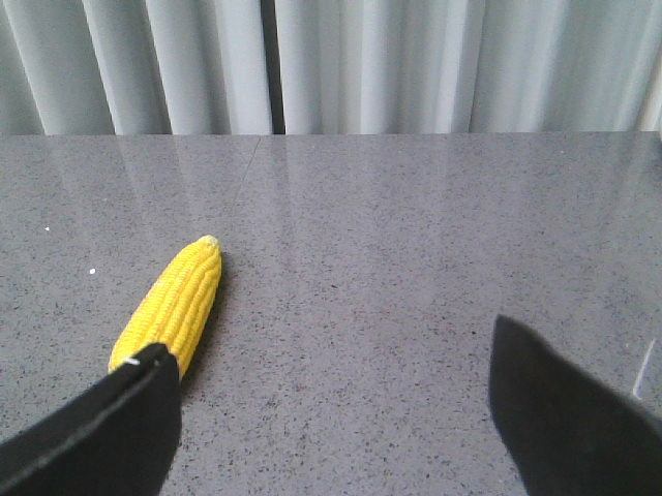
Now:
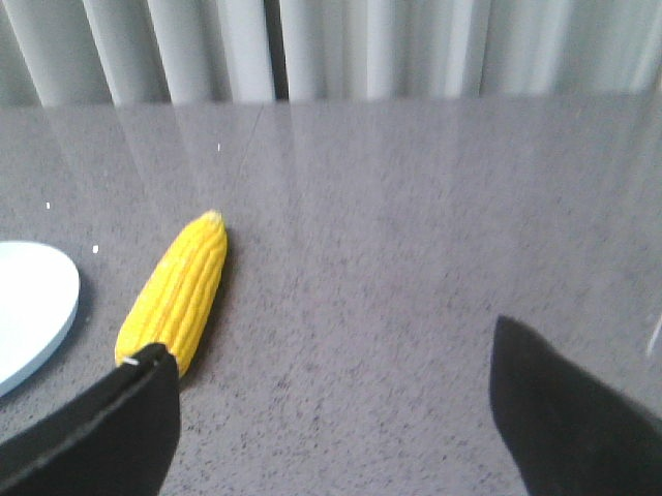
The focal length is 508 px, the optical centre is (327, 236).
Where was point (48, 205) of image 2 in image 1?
[47, 228]
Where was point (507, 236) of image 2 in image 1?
[492, 265]
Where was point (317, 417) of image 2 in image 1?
[303, 436]
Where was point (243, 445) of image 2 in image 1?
[230, 462]
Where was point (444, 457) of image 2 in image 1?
[427, 475]
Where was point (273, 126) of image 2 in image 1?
[270, 157]
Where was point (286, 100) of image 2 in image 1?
[282, 134]
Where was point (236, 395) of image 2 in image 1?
[225, 413]
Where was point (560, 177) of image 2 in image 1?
[544, 210]
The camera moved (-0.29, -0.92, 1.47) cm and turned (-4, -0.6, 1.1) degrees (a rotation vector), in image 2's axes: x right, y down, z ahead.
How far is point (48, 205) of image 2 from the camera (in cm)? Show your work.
In image 1: (47, 228)
Lens distortion: small
With the camera's turn undone = (47, 228) rotated by (4, 0.6, -1.1) degrees = (53, 198)
Parallax in y = 198 - 205 = -7 px, too small to triangulate
Depth ≈ 53.8 cm
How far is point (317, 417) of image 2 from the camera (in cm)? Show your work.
In image 1: (303, 436)
Lens distortion: small
With the camera's turn undone = (303, 436) rotated by (4, 0.6, -1.1) degrees = (312, 396)
Parallax in y = 396 - 417 = -21 px
Pixels from centre = 396 - 236 = 160 px
Depth = (focal length × move down - pixels from centre × move ahead) / parallax = (508 × (-0.92) - 160 × 1.47) / (-21) = (-467.36 - 235.2) / (-21) = -702.56 / (-21) = 33.5 cm
